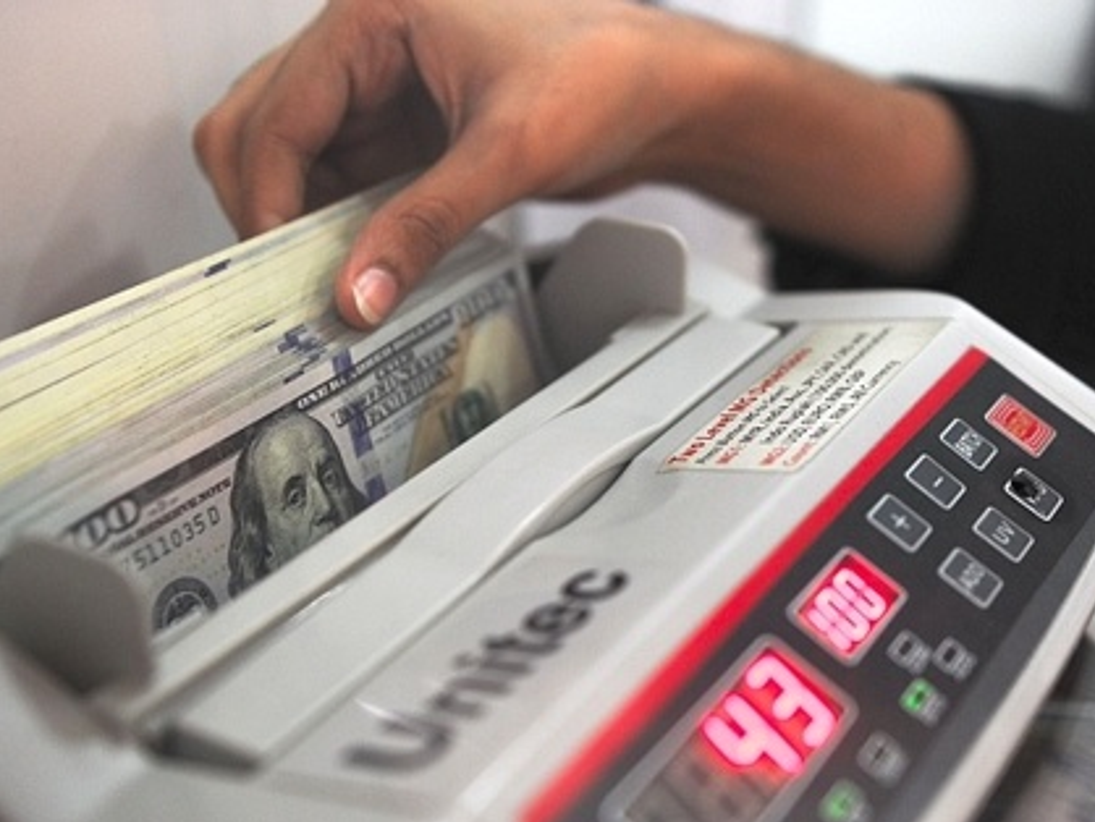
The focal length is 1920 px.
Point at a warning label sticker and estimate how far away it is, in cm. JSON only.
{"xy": [808, 396], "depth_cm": 43.9}
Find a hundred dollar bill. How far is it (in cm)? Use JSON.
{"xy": [297, 448], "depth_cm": 44.3}
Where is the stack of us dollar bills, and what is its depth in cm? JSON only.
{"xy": [205, 417], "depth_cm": 42.4}
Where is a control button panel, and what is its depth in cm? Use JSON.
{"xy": [844, 684], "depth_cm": 37.1}
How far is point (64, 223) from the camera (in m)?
0.507
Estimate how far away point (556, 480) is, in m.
0.409
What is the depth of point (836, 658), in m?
0.374
